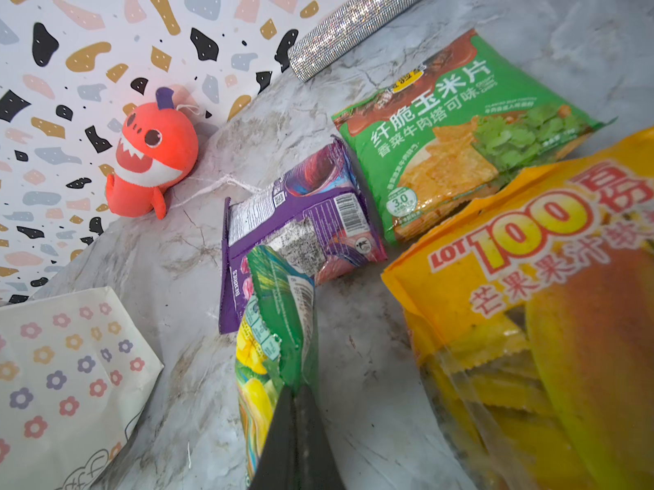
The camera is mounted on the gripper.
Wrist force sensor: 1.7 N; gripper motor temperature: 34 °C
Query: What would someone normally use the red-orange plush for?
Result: It is a soft toy for playing with, cuddling or decorating.
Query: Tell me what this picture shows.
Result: It shows snack packets, a smiling plush toy and a few other items on a marbled surface, with a dark gripper tip at the bottom.
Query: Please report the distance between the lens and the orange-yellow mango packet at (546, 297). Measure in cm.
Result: 11.0
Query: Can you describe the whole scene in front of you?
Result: Several colourful snack packets lie on a grey marbled surface, including green, purple and yellow ones. A red-orange plush with a toothy grin sits near a white backdrop with terrazzo-style spots. There is also a shiny silver roll at the back and a white paper item with printed flowers at the left.
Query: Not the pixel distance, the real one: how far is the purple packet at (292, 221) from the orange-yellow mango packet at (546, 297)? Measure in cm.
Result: 16.6
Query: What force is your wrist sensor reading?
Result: 1.7 N
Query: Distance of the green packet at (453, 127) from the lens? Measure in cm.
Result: 20.6
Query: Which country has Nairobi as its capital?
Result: Kenya
